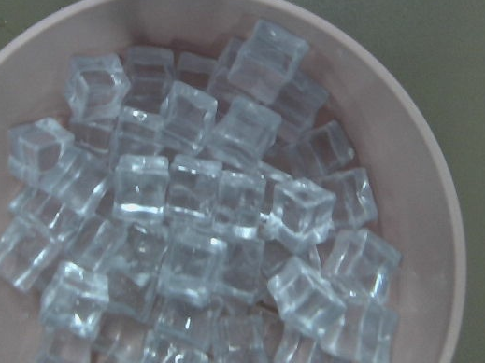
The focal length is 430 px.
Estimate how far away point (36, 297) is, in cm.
19.8
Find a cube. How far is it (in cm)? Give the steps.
Pixel: (98, 85)
Edge pixels: (65, 89), (129, 86)
Size in the image = √((129 − 65)² + (89 − 86)²) = 64 px
Physical size ≈ 2.8 cm
Distance = focal length × physical size / size in the image = 430 × 2.8 / 64 = 18.8 cm
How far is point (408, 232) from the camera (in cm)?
17.3
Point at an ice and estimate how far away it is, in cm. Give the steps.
Pixel: (268, 59)
Edge pixels: (248, 93), (285, 30)
Size in the image = √((285 − 248)² + (93 − 30)²) = 73 px
Physical size ≈ 3.0 cm
Distance = focal length × physical size / size in the image = 430 × 3.0 / 73 = 17.7 cm
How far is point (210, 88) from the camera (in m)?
0.19
